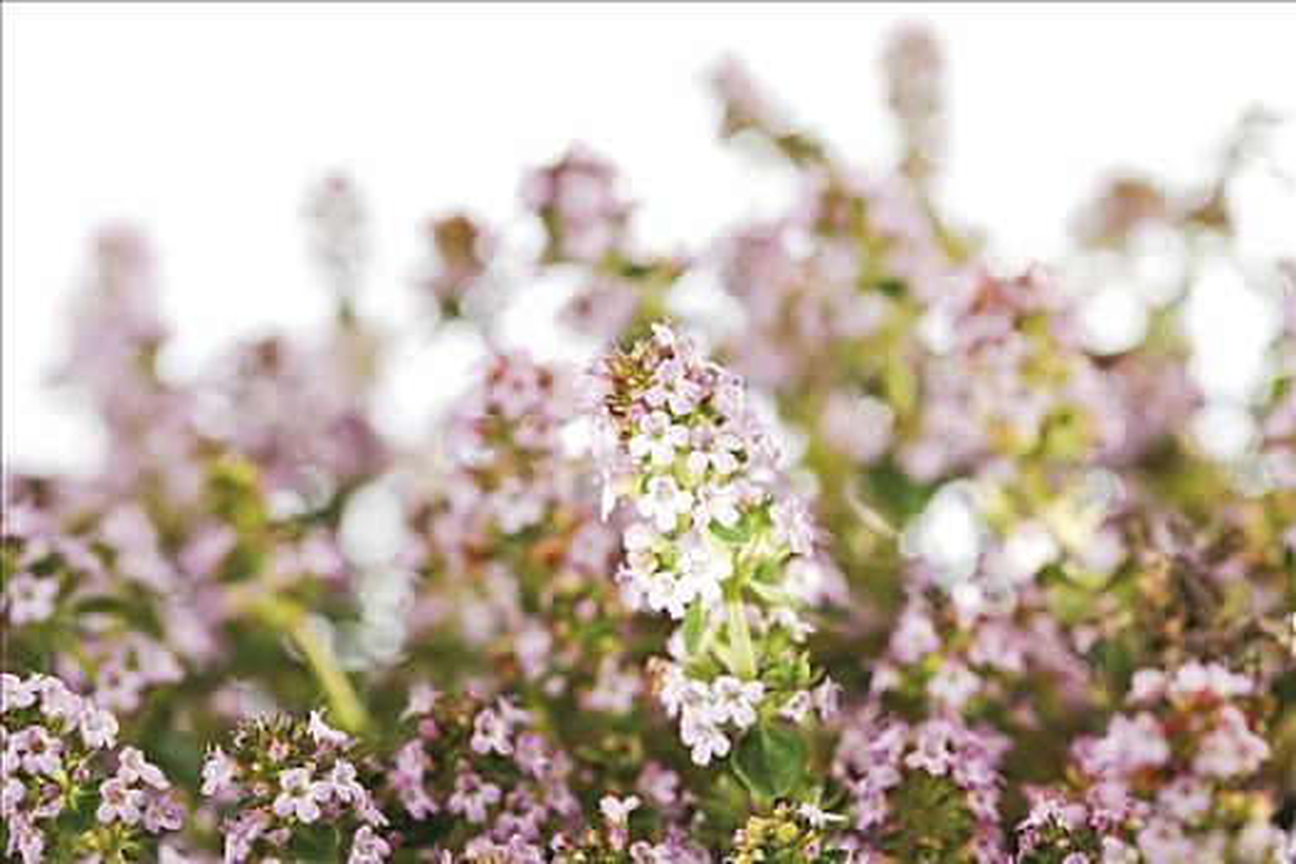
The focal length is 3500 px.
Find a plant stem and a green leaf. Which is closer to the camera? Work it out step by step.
Plant stem: pixel (312, 655), depth ≈ 42.1 cm
Green leaf: pixel (771, 761), depth ≈ 34.0 cm
Compare the depths: 34.0 < 42.1
Closer: green leaf
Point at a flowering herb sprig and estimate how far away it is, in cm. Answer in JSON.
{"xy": [714, 559], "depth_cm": 34.0}
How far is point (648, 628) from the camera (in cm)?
40.9
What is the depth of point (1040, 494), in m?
0.433
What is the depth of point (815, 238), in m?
0.463
